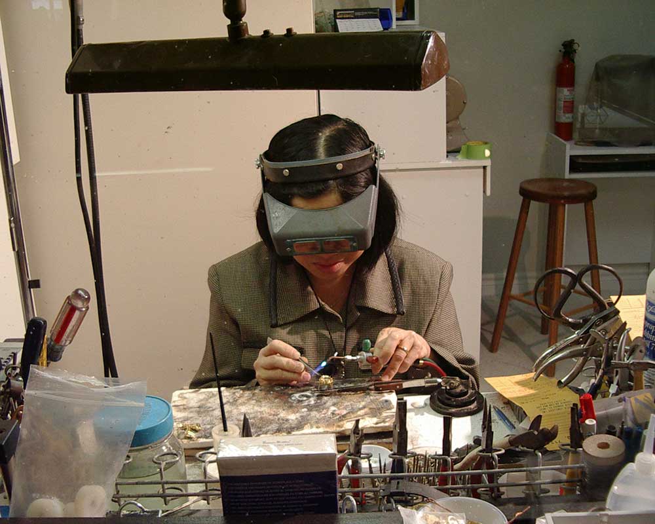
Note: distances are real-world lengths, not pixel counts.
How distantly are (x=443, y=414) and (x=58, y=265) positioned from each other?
159 cm

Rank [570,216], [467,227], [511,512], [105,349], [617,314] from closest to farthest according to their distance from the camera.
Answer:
[511,512] → [617,314] → [105,349] → [467,227] → [570,216]

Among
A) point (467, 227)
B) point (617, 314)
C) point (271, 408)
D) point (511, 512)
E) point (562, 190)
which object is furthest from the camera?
point (562, 190)

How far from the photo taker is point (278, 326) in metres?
1.68

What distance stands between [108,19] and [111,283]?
2.73 ft

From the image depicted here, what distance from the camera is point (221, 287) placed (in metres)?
1.71

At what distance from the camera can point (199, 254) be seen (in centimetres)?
242

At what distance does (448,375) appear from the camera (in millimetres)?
1619

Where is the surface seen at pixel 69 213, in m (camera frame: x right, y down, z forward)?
(-0.83, -0.16, 2.33)

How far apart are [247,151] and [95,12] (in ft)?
1.99

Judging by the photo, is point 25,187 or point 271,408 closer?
point 271,408

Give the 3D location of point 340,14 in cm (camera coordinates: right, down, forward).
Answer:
(5, -87, 256)

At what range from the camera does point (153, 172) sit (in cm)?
231

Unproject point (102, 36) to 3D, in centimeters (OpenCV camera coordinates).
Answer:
(-68, -68, 220)

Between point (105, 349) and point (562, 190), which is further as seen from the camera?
point (562, 190)

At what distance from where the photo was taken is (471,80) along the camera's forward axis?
3689 millimetres

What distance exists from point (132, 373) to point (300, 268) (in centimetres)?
108

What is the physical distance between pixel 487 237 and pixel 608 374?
9.77 feet

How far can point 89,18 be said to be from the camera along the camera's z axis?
2.16 metres

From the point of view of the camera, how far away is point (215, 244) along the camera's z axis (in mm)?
2414

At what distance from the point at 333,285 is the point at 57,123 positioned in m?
1.10

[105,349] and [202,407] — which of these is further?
[105,349]

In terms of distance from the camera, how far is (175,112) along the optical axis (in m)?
2.26
